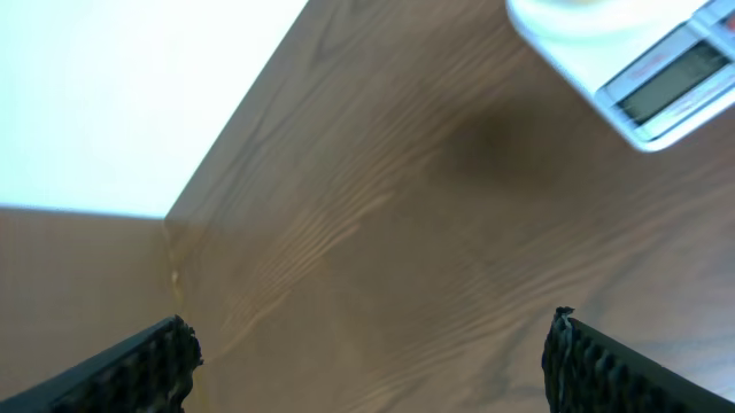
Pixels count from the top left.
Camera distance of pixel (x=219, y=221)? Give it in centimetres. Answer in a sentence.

Pixel (x=219, y=221) has a depth from the camera of 65.2 centimetres.

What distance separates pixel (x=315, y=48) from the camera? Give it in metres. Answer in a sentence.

The depth of pixel (x=315, y=48) is 0.538 metres.

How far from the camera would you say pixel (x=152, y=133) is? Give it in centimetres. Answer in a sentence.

The estimated depth of pixel (x=152, y=133) from the camera is 63.5 centimetres.

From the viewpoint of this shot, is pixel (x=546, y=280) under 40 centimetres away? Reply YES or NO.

YES

